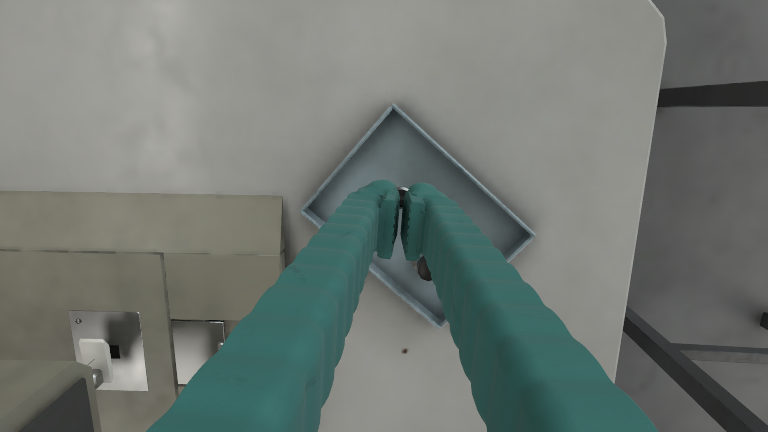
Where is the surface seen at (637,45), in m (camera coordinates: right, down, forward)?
(0.186, -0.125, 0.326)

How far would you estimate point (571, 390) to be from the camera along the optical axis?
93 millimetres

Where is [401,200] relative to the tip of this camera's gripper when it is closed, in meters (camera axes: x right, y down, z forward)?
(0.001, -0.012, -0.006)

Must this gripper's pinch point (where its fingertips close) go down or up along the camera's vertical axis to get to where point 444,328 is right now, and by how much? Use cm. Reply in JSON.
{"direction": "down", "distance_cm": 9.6}

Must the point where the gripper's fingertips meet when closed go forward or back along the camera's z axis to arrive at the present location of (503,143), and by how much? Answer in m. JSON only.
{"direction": "forward", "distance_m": 0.043}

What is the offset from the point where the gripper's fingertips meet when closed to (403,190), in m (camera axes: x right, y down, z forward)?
(0.002, -0.019, 0.007)

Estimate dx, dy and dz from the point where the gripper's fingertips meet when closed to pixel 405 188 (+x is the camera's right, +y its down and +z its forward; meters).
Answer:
(0.004, -0.021, 0.008)

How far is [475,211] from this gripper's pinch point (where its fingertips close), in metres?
0.082

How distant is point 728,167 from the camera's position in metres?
1.093

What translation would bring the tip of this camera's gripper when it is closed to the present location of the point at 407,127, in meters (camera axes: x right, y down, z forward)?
(0.007, -0.069, 0.039)

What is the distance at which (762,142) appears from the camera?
1.077 meters

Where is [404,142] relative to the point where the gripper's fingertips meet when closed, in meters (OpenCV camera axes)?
(0.005, -0.058, 0.041)

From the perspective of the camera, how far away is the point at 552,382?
0.315 ft

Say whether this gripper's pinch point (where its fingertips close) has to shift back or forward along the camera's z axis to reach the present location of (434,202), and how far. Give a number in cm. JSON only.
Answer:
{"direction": "back", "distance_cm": 2.5}

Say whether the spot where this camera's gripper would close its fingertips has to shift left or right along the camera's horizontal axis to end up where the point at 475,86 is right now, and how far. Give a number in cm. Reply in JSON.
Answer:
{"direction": "right", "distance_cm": 5.8}

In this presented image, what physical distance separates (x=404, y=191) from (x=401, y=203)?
15 millimetres

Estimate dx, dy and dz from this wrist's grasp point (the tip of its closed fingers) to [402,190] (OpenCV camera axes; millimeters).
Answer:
(2, -19, 7)

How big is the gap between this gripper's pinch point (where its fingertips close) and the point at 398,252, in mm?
69
